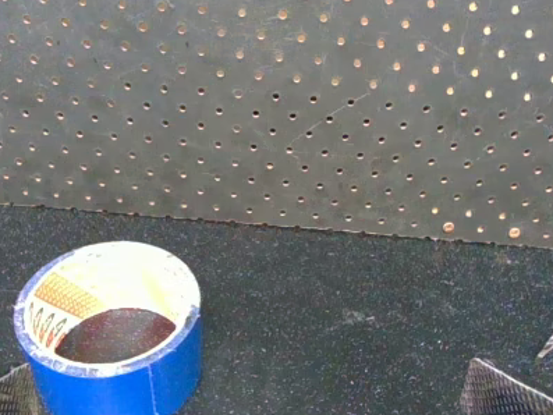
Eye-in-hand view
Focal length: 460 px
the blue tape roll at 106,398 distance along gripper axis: 0.058 metres
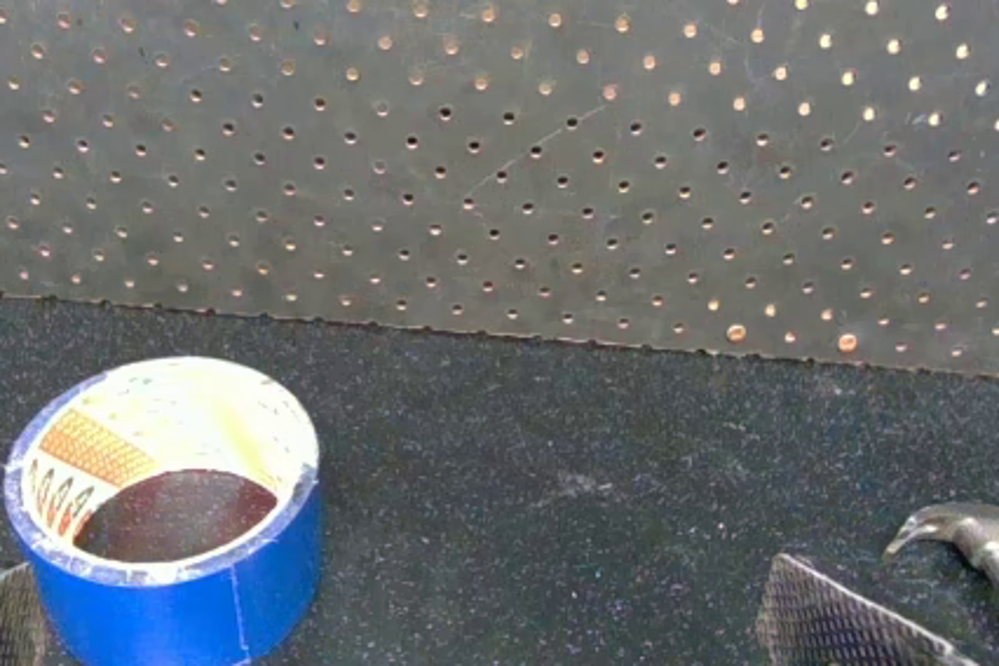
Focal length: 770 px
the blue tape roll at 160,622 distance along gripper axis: 0.058 metres
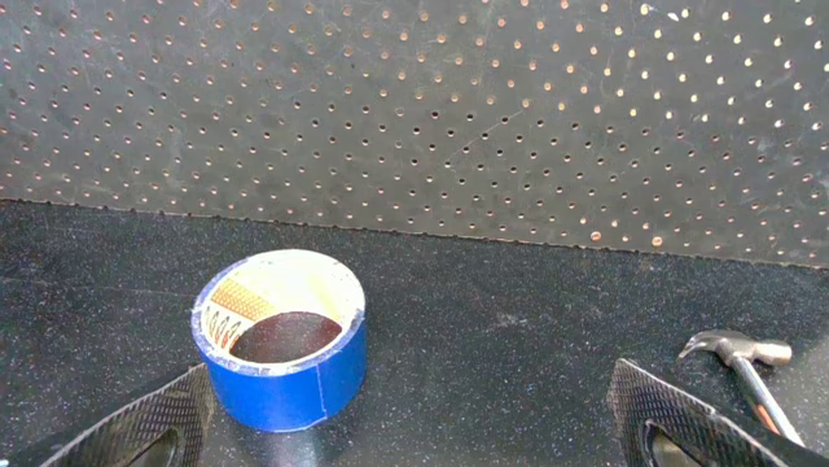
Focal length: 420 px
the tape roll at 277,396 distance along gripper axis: 0.058 metres
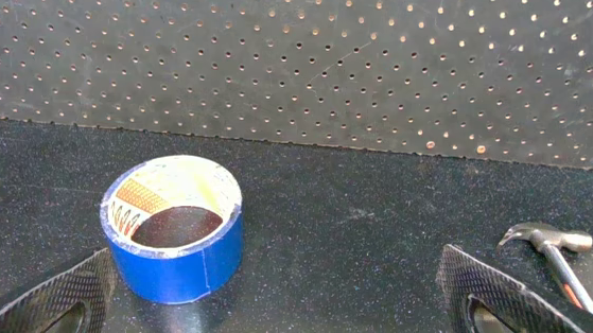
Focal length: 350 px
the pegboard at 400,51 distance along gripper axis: 0.240 metres
